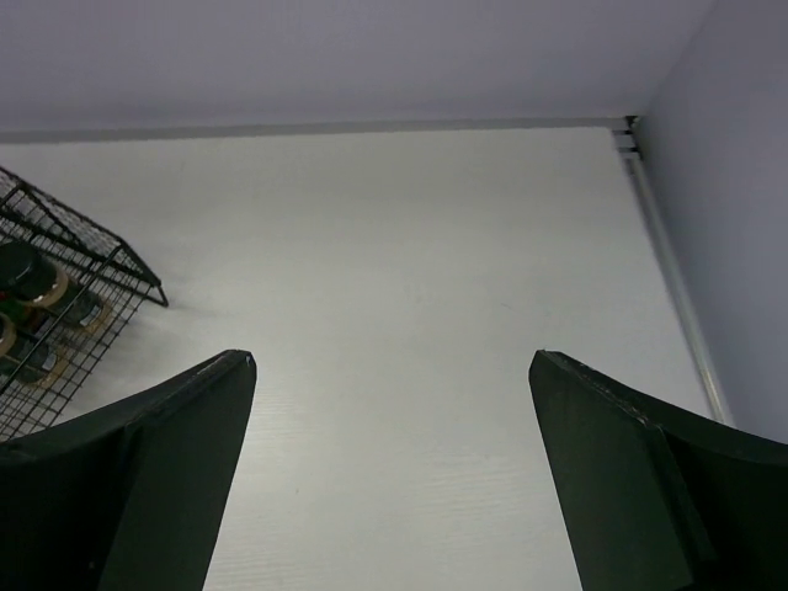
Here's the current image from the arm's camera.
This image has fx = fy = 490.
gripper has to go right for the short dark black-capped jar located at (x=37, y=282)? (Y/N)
N.
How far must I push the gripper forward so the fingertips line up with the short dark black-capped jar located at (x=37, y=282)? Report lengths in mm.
154 mm.
